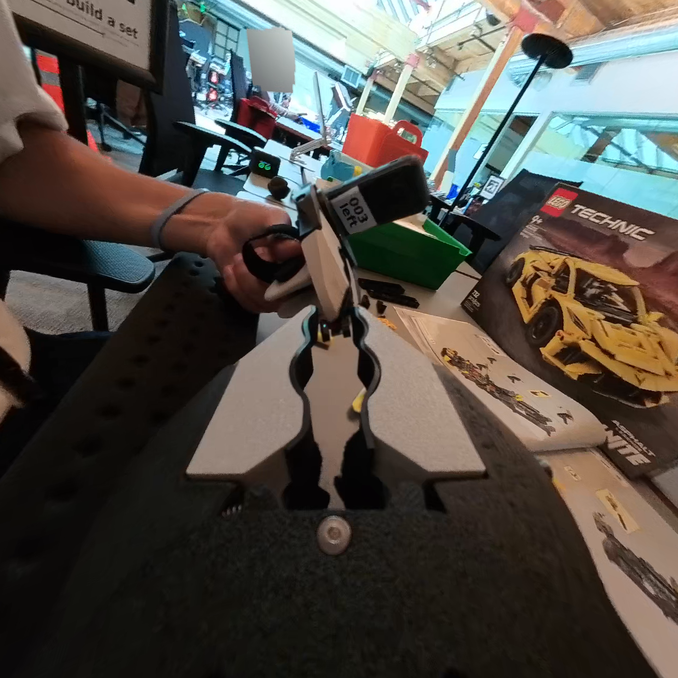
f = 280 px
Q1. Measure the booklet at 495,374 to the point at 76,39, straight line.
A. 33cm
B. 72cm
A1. B. 72cm

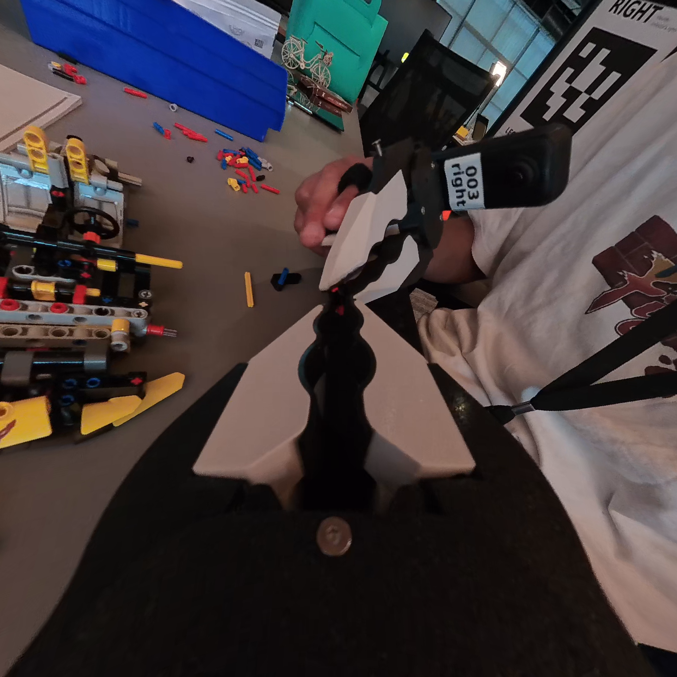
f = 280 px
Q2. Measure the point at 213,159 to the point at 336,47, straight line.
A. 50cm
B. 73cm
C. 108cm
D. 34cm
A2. C. 108cm

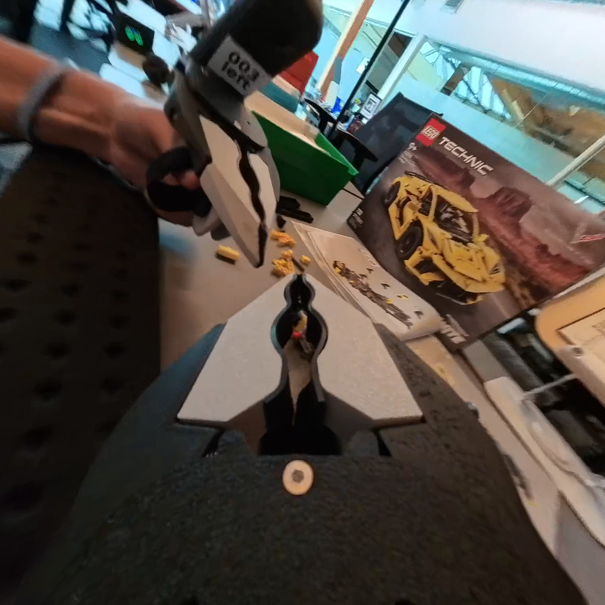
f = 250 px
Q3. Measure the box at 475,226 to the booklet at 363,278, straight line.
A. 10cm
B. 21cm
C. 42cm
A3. B. 21cm

